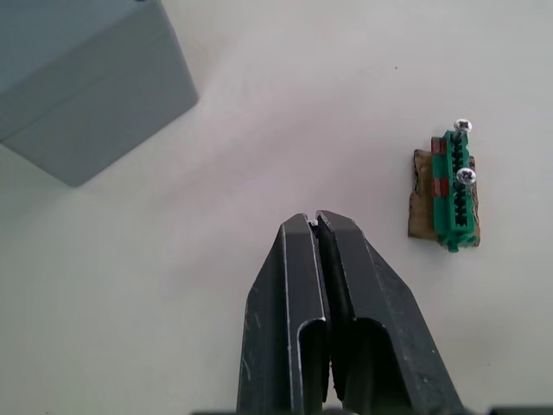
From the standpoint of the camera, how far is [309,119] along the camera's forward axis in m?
0.15

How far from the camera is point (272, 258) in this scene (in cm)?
7.4

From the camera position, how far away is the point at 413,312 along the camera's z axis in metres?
0.06

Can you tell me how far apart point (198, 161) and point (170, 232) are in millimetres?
33

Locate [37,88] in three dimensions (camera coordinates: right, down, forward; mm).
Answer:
(-76, -37, 107)

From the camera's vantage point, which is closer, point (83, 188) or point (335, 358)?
point (335, 358)

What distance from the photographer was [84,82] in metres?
0.12

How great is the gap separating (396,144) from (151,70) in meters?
0.10

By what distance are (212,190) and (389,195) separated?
0.235ft

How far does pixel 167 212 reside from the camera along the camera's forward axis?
139mm

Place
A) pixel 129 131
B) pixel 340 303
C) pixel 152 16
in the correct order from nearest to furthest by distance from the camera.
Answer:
pixel 340 303 < pixel 152 16 < pixel 129 131

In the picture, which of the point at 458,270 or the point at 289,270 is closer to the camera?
the point at 289,270

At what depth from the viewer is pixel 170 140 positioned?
0.15 m

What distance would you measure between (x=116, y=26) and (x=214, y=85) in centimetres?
5.8

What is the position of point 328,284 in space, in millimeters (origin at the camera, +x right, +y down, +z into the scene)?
(11, 16, 71)

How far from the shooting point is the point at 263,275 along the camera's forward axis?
71mm

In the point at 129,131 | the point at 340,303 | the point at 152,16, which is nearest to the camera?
the point at 340,303

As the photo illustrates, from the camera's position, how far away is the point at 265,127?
0.493 feet

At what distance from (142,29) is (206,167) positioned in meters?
0.06

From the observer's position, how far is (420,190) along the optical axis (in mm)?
134

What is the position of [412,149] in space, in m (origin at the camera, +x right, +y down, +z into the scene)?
(0.057, -0.023, 0.141)

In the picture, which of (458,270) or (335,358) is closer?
(335,358)
